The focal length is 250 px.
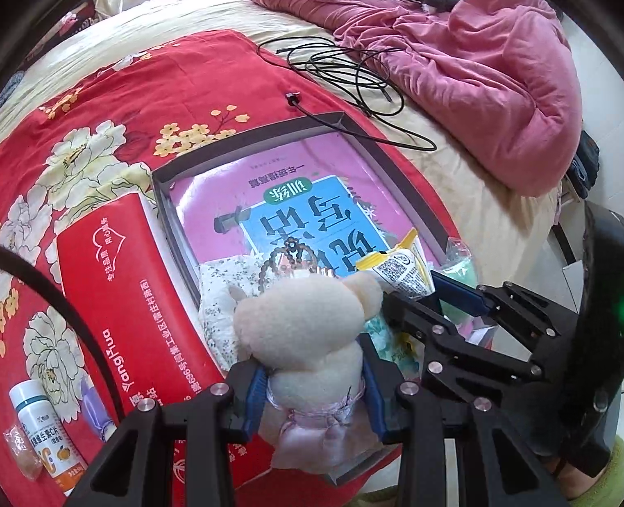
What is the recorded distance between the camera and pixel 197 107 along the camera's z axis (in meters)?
0.270

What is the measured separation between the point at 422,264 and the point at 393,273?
0.084 feet

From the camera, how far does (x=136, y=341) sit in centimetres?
9.4

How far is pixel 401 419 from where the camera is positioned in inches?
2.49

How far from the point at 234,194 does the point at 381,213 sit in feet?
0.485

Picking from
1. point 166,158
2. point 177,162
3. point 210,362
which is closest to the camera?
point 210,362

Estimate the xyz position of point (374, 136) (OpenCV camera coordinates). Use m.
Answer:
(0.080, -0.154, 0.295)

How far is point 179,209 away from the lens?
20.4 cm

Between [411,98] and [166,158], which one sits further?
[411,98]

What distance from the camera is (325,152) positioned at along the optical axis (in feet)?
0.885

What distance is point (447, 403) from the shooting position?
0.068 m

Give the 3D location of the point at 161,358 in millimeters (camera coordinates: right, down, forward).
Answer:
(-72, 48, 96)

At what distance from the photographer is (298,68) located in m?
0.356

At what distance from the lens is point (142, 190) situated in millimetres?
209

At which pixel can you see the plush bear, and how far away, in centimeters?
[308, 321], 8.8 centimeters

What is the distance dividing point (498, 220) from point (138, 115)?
562 mm

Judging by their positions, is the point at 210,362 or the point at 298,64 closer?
the point at 210,362

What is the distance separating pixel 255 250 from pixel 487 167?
0.422 metres
